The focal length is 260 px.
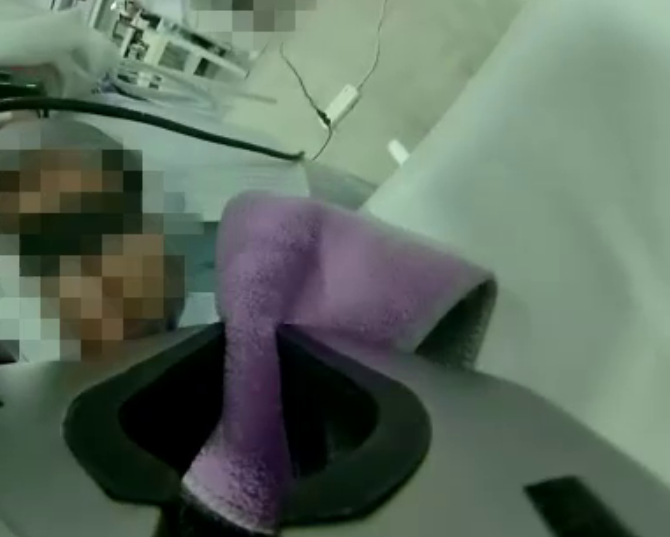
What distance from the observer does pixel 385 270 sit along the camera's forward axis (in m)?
0.12

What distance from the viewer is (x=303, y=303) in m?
0.11

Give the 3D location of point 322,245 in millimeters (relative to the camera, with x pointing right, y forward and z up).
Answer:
(-5, 114, 9)

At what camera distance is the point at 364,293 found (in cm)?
11.7

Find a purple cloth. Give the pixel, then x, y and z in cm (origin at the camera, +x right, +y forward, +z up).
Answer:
(296,275), at (-1.5, 11.0, -0.3)

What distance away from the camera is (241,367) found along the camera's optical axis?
9.9cm

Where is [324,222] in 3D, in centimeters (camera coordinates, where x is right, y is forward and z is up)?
(-0.4, 11.4, 1.9)

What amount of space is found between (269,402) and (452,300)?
8.5 cm

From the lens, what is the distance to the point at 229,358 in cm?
9.8

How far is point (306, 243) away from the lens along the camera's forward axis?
11.1 cm

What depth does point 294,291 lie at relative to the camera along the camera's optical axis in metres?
0.11

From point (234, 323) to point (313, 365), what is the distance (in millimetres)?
34

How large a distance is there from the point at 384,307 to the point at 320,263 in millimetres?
32

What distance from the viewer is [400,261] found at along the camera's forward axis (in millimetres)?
118
